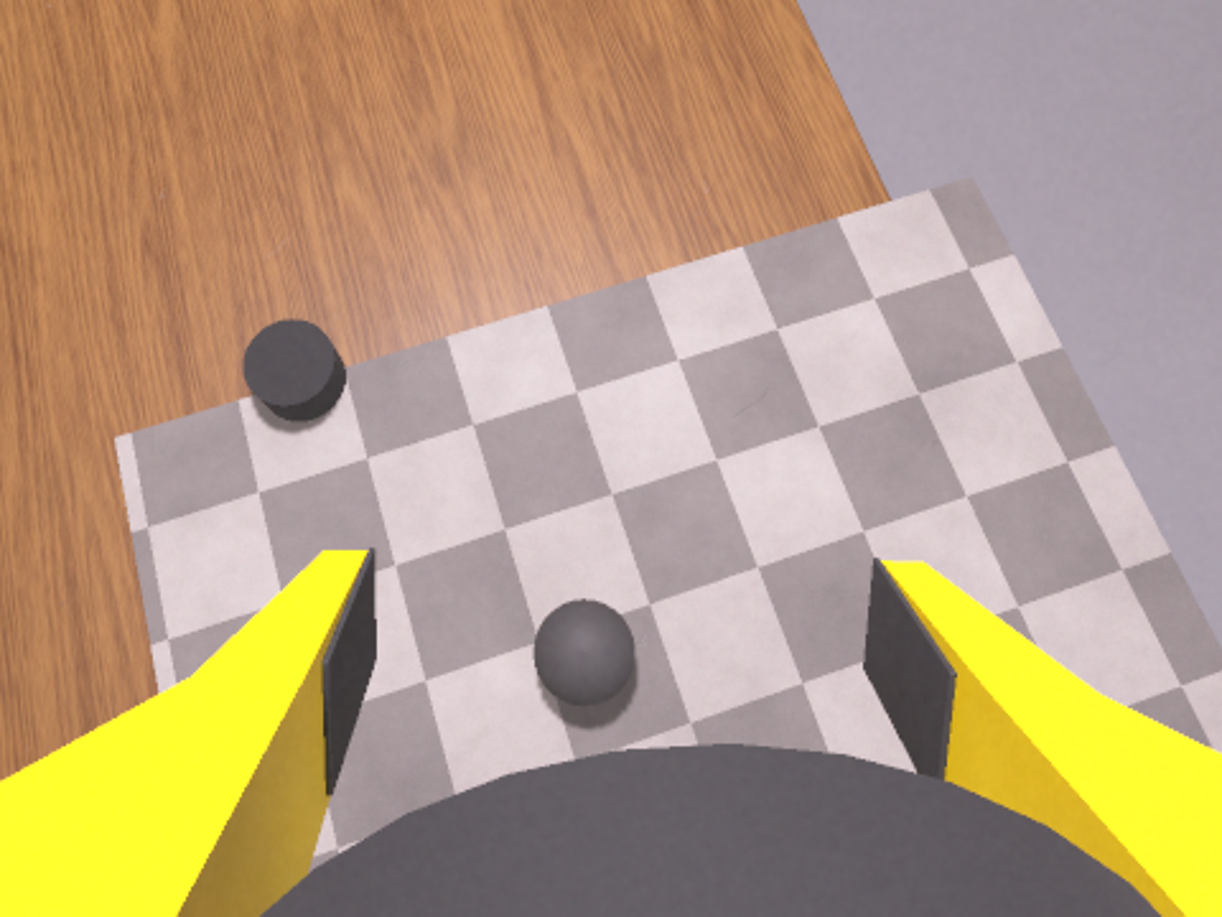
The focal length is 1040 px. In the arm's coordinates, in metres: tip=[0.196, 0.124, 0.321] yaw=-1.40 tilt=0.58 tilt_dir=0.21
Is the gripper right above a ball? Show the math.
Ball: at (584, 653)
Where the gripper would land: (590, 675)
Offset right in the picture: about -0.003 m
Offset up in the picture: about 0.008 m
Picture right, in the arm's axes = (cos(yaw), sin(yaw)) = (cos(-1.40), sin(-1.40)) = (0.170, -0.985)
Picture up, in the arm's axes = (-sin(yaw), cos(yaw)) = (0.985, 0.170)
Move = offset right * picture right + offset up * picture up = -0.003 * (0.170, -0.985) + 0.008 * (0.985, 0.170) = (0.007, 0.004) m
New position = tip + move = (0.196, 0.124) + (0.007, 0.004) = (0.203, 0.128) m
Length of the move = sqrt(0.007^2 + 0.004^2) = 0.008 m
Lined up (within 0.02 m)? 0.008 < 0.02, so yes
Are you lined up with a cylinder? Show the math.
Cylinder: at (294, 370)
Where the gripper would land: (590, 675)
Offset right in the picture: about -0.127 m
Offset up in the picture: about 0.120 m
Picture right, in the arm's axes = (cos(yaw), sin(yaw)) = (cos(-1.40), sin(-1.40)) = (0.170, -0.985)
Picture up, in the arm's axes = (-sin(yaw), cos(yaw)) = (0.985, 0.170)
Move = offset right * picture right + offset up * picture up = -0.127 * (0.170, -0.985) + 0.120 * (0.985, 0.170) = (0.097, 0.145) m
New position = tip + move = (0.196, 0.124) + (0.097, 0.145) = (0.293, 0.269) m
Length of the move = sqrt(0.097^2 + 0.145^2) = 0.174 m
Lined up (within 0.02 m)? 0.174 >= 0.02, so no
